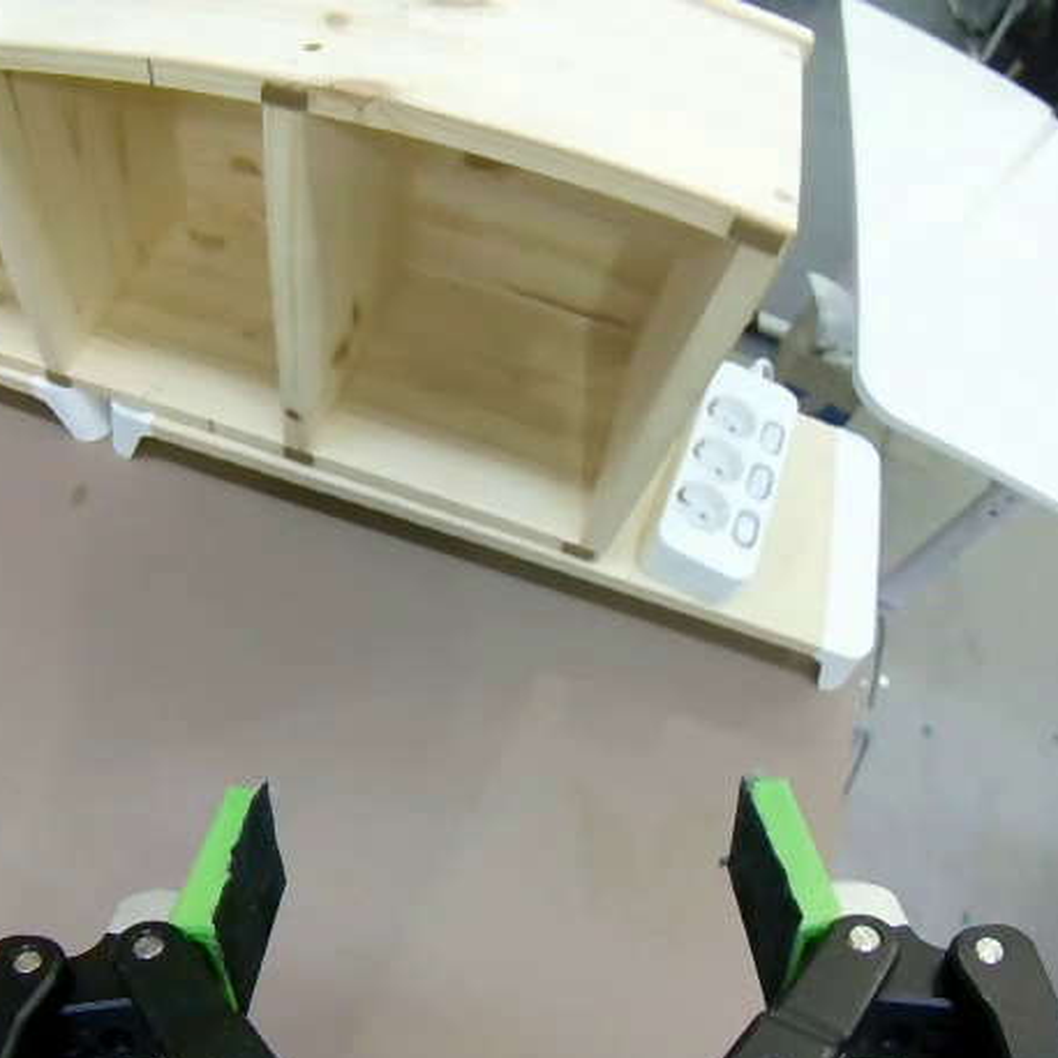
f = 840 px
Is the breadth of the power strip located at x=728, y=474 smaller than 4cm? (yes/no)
no
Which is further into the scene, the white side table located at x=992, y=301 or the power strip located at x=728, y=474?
the white side table
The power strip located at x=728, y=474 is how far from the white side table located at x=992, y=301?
about 63.1cm
